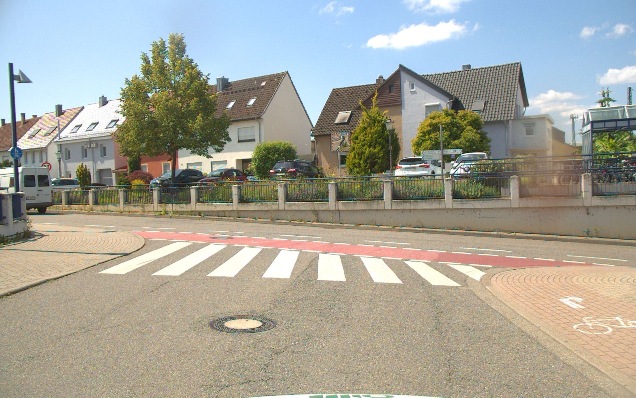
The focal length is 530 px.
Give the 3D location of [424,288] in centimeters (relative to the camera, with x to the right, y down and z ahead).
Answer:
(166, 144, 879)

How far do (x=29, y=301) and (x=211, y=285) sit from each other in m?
2.57

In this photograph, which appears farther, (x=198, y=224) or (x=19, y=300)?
(x=198, y=224)

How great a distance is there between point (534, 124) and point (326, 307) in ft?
124

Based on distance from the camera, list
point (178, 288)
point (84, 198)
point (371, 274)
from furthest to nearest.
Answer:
point (84, 198) > point (371, 274) > point (178, 288)

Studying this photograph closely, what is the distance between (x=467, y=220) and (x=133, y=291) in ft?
53.1

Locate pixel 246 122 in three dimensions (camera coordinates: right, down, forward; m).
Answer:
(-7.49, -6.86, 52.30)

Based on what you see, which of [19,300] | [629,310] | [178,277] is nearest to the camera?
[629,310]

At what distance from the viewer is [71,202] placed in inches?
1260

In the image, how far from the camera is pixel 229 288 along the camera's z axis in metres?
8.20

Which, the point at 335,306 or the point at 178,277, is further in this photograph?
the point at 178,277

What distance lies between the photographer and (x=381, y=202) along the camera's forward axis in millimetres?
22903

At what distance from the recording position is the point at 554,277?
10.0 metres

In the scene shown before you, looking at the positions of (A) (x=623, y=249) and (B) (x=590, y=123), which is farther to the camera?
(B) (x=590, y=123)

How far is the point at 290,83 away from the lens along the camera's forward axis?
55.9 m

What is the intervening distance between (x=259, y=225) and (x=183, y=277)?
13.5 meters

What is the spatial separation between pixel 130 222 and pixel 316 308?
19.0 metres

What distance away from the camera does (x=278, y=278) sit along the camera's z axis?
9.23 metres

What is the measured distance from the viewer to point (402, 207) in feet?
74.2

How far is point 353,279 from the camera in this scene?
937cm

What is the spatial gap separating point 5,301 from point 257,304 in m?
3.53

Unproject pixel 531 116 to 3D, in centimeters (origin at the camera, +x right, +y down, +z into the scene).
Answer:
(1572, -569, 4042)

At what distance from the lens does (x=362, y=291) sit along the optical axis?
324 inches
